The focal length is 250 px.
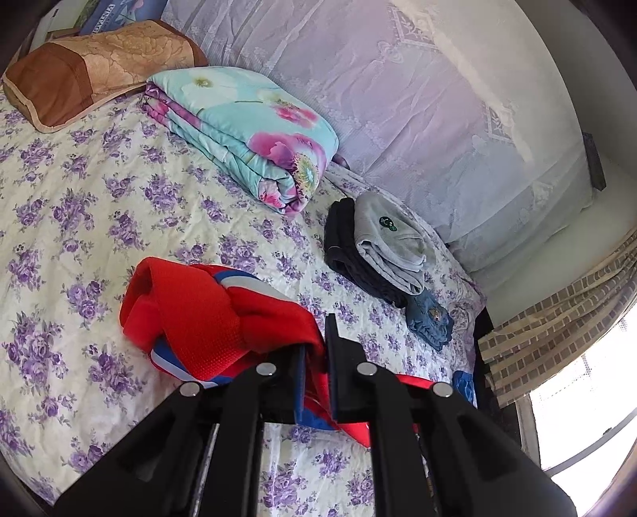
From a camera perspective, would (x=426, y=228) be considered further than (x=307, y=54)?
Yes

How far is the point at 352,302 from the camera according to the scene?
516mm

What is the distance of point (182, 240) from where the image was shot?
11.59 inches

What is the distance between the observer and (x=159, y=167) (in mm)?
315

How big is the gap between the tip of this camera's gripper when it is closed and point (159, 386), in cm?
18.3

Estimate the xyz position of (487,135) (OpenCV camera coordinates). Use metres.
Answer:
(0.614, -0.450, 0.626)

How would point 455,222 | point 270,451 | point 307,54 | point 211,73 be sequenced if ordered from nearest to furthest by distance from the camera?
point 270,451 → point 211,73 → point 307,54 → point 455,222

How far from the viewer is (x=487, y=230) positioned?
2.686ft

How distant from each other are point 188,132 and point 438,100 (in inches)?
28.97

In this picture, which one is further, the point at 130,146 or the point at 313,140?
the point at 313,140

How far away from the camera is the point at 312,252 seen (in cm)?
51.0

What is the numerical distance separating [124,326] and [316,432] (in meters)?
0.278

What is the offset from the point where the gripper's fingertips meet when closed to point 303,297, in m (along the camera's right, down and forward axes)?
(-0.019, 0.026, 0.283)

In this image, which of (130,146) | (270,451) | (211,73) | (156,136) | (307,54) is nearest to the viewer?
(270,451)

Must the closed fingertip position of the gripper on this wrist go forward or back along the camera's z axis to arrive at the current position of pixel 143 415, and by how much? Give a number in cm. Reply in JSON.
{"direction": "forward", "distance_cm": 2.1}

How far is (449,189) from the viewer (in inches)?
29.92

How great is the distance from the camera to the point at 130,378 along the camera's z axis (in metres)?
0.163

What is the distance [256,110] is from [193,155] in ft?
0.572

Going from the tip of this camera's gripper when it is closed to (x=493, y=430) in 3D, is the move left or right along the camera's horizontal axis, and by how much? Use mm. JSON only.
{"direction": "right", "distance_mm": 50}

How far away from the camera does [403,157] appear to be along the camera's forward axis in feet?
2.449

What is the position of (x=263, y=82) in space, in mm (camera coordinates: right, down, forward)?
(-148, -516, 557)

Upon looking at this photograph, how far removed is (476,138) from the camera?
0.642 meters

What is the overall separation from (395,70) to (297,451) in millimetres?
929

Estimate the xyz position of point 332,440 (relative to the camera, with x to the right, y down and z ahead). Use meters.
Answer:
(0.025, 0.262, 0.287)

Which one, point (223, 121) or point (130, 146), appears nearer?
point (130, 146)

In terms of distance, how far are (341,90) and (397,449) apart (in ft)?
2.684

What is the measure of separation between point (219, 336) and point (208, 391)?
36 mm
